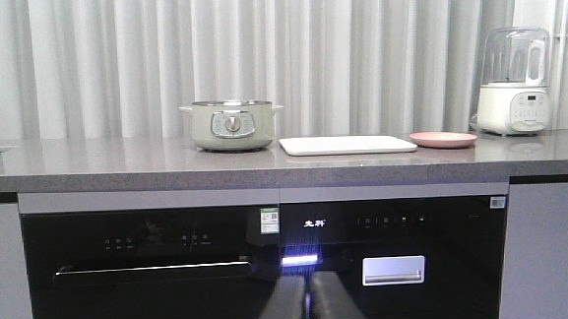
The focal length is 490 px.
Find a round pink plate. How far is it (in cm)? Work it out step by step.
Position in the image: (442, 139)
Edges: (411, 140), (475, 140)
Apparent size = 475 - 411 = 64 px
True size: about 18.1 cm
Distance from the camera = focal length * true size / apparent size = 490 * 18.1 / 64 = 138.6 cm
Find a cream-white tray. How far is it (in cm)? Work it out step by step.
Position in the image: (348, 145)
Edges: (281, 147), (415, 143)
Apparent size = sqrt((415 - 281)^2 + (147 - 143)^2) = 134 px
True size: about 39.2 cm
Distance from the camera = focal length * true size / apparent size = 490 * 39.2 / 134 = 143.3 cm
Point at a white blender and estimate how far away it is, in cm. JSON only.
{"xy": [513, 82], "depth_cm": 170.1}
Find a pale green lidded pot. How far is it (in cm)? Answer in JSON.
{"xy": [230, 125], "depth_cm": 132.2}
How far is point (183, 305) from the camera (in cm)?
119.7
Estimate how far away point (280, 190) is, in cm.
117.2
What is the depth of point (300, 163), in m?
1.216
